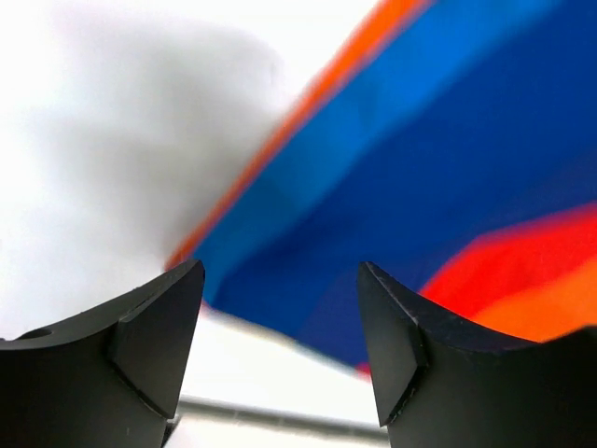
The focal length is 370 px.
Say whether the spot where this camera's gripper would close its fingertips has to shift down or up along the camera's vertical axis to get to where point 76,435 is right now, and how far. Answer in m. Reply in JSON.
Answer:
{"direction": "down", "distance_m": 0.023}

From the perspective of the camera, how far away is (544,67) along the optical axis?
186 mm

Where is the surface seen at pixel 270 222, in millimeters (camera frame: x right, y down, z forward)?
(-13, -3, 229)

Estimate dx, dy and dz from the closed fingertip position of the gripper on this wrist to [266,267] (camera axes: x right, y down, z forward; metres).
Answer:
(-0.012, 0.010, 0.100)

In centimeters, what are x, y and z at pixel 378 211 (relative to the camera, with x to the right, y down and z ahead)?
(5.4, -1.0, 23.0)

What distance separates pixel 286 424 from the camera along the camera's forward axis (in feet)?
1.27

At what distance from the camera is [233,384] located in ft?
1.10

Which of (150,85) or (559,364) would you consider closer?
(559,364)

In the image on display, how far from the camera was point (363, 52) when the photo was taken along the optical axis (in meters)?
0.17

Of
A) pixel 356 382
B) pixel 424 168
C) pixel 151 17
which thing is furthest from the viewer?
pixel 356 382

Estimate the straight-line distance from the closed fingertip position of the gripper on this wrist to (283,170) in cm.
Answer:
7.7

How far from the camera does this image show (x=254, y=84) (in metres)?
0.18

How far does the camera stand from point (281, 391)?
0.35m

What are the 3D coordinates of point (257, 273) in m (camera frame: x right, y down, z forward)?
(-0.023, 0.032, 0.252)

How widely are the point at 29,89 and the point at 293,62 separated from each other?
12.7 cm

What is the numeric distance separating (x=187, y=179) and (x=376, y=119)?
0.359 ft

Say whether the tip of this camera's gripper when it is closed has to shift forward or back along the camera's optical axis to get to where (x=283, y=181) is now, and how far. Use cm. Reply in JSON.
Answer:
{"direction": "forward", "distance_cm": 6.4}

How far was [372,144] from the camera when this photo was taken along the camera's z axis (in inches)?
8.01

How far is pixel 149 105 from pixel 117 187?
0.05 m

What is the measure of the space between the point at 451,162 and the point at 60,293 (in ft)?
0.88

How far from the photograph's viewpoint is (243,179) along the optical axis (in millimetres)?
211

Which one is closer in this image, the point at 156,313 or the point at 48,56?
the point at 156,313

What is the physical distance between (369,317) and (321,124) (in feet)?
0.37

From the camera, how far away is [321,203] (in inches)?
8.78

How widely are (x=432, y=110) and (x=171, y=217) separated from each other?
0.16 metres

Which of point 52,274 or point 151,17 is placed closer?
point 151,17

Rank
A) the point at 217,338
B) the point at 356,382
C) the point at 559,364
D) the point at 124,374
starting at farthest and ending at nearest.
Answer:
the point at 356,382 > the point at 217,338 > the point at 124,374 > the point at 559,364
